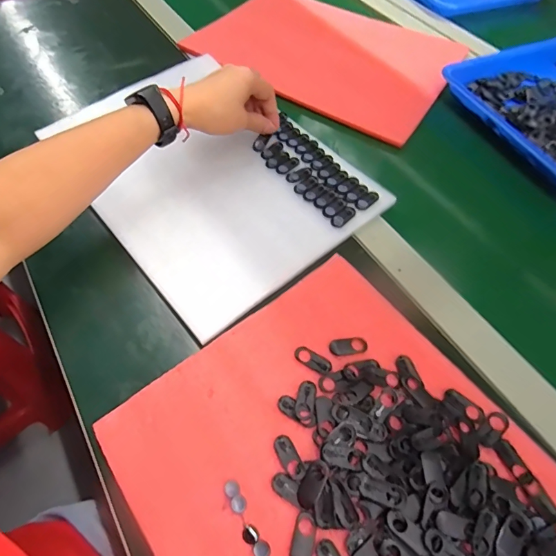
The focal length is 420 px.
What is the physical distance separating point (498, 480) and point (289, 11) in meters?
0.67

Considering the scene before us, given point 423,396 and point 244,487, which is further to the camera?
point 423,396

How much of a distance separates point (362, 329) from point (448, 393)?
8.0cm

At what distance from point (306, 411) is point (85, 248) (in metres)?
0.27

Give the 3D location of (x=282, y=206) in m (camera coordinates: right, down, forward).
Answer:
(0.003, -0.076, 0.442)

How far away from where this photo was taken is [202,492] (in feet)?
1.00

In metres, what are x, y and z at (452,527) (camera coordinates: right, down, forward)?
(0.113, 0.163, 0.302)

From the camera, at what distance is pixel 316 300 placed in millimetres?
390

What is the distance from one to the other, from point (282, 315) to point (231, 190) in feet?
0.51

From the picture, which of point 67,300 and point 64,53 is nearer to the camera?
point 67,300

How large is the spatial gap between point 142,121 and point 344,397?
293 millimetres

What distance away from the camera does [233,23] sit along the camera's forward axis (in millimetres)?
624

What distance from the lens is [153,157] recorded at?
1.462 feet

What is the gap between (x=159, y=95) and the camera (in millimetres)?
370

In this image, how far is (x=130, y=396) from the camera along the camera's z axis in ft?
1.10

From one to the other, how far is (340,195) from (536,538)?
0.31 meters

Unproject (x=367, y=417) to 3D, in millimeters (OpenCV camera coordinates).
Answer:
(66, 104, 334)

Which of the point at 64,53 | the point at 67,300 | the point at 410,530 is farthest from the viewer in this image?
the point at 64,53

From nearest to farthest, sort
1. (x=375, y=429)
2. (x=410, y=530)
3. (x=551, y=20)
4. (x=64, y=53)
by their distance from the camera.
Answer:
1. (x=410, y=530)
2. (x=375, y=429)
3. (x=64, y=53)
4. (x=551, y=20)

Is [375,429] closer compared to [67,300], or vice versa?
[375,429]

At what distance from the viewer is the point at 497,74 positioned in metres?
0.61

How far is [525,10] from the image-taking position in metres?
0.79

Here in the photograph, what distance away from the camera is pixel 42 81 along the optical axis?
21.23 inches
